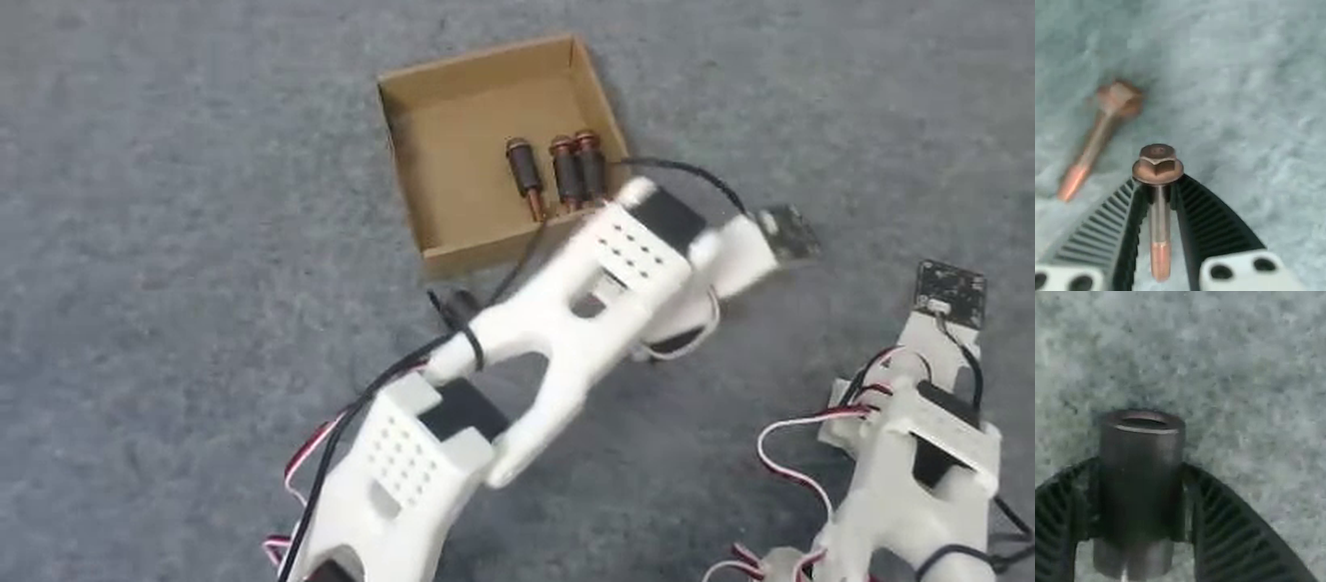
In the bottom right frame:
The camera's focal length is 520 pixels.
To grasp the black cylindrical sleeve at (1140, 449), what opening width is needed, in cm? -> approximately 1.8cm
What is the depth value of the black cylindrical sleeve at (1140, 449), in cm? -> approximately 10.6cm
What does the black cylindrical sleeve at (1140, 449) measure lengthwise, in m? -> approximately 0.037m
